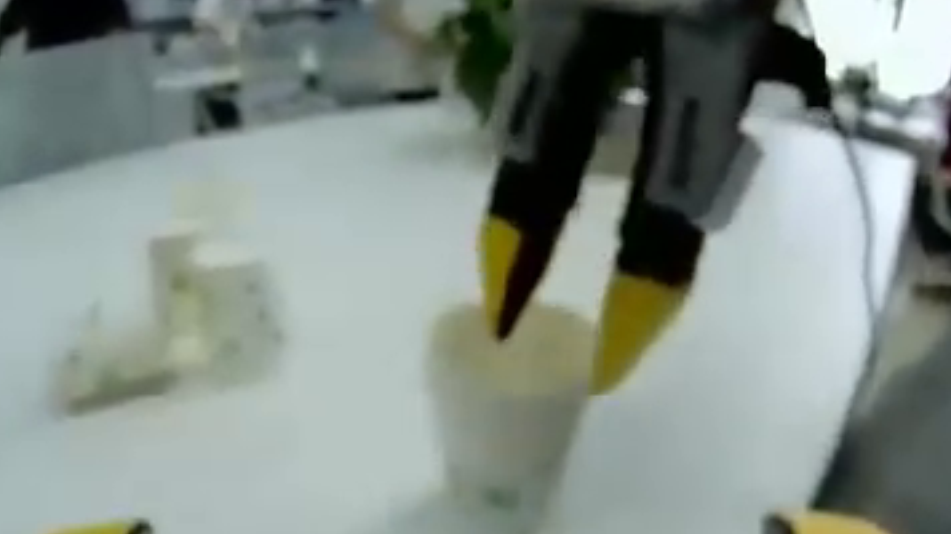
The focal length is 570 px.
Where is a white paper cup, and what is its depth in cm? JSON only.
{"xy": [506, 399], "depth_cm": 19.8}
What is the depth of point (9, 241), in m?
0.590
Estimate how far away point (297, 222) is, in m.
0.628
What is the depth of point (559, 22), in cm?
17.3
